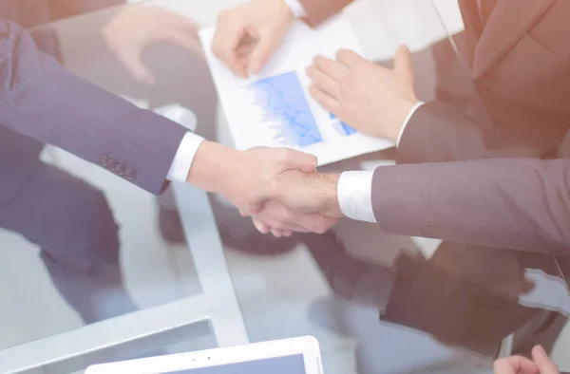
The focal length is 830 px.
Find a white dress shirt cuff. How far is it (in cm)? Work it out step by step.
Pixel: (356, 196)
Edge pixels: (352, 172), (360, 220)
Size in the image = sqrt((360 - 352)^2 + (220 - 172)^2) = 49 px
Actual size ≈ 6.7 cm
Depth = focal length * actual size / size in the image = 830 * 6.7 / 49 = 113.5 cm
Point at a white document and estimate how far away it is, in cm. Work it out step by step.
Pixel: (290, 97)
Edge pixels: (202, 44), (385, 148)
Size in the image = sqrt((385 - 202)^2 + (148 - 44)^2) = 210 px
Actual size ≈ 31.7 cm
Depth = focal length * actual size / size in the image = 830 * 31.7 / 210 = 125.3 cm
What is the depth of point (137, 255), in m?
1.207
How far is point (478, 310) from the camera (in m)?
1.161
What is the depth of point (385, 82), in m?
1.282
